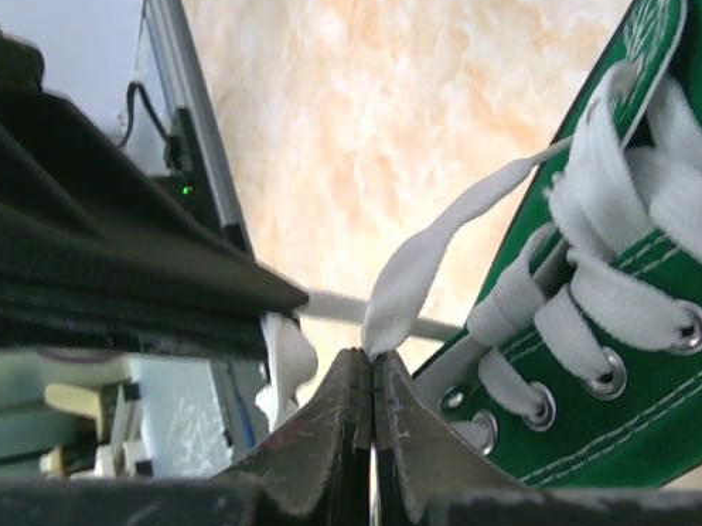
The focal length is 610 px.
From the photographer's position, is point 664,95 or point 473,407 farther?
point 473,407

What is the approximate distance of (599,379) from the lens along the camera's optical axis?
109 millimetres

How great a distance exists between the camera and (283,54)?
37.7cm

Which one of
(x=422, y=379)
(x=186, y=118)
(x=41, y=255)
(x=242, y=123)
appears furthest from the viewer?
(x=186, y=118)

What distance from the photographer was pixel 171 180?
54.3 cm

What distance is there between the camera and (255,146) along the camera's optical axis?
1.423 ft

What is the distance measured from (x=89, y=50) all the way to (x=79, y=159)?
701mm

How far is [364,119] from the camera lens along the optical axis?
0.959 ft

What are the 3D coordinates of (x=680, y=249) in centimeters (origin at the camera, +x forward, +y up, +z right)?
(9.5, 0.2, 5.3)

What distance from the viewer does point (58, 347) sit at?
4.07 inches

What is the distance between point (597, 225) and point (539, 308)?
20 mm

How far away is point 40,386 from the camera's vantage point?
4489 mm

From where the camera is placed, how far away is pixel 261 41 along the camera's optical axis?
40.8 centimetres

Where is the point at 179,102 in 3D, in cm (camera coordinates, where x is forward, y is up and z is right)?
(60.7, 15.5, -16.6)

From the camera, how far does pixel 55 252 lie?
9.8 cm

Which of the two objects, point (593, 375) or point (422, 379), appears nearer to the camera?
point (593, 375)

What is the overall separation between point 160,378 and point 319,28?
22.00 inches

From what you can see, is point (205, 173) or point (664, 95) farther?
point (205, 173)

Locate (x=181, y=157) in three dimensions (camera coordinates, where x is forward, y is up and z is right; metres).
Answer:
(0.574, 0.097, -0.155)

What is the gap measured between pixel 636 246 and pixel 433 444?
5.0cm

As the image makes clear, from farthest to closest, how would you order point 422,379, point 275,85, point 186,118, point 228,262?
point 186,118 → point 275,85 → point 422,379 → point 228,262

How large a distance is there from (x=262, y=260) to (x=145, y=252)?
12.90 inches

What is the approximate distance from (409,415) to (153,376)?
766 mm
